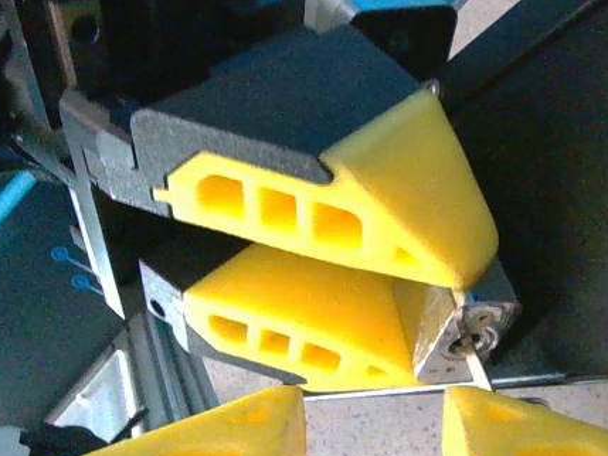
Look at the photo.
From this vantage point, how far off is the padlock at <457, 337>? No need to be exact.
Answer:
0.11 meters
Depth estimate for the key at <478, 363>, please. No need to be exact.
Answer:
0.11 meters
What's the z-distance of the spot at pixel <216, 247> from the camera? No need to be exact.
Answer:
0.14 meters
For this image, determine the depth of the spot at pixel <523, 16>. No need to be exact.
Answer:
0.12 meters
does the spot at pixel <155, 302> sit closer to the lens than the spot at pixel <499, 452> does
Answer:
nope
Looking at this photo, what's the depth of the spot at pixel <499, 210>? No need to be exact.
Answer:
0.13 meters
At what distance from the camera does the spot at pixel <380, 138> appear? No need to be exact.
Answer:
0.10 meters
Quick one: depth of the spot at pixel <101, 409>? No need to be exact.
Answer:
0.67 meters
